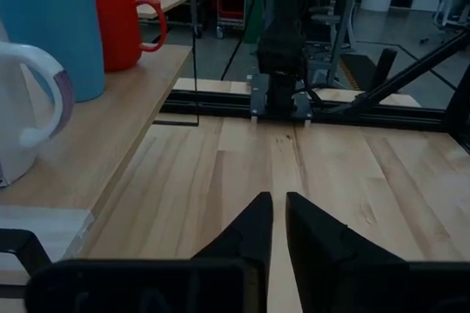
How far sideways must you move the gripper to be aligned with the handle at (x=26, y=53)? Report lengths in m.

0.137 meters to the left to line up with the handle at (x=26, y=53).

Distance between end-effector fingertips and the blue cup? Report lengths in m.

roughly 0.255 meters

fingertips to the handle at (x=26, y=53), forward component along the gripper's axis only? Report lengths in m.

0.066 meters or so.

Where does the handle at (x=26, y=53) lie vertically with respect to the gripper's line of approach, according to the wrist camera? Report lengths in m.

The handle at (x=26, y=53) is 0.058 meters up.

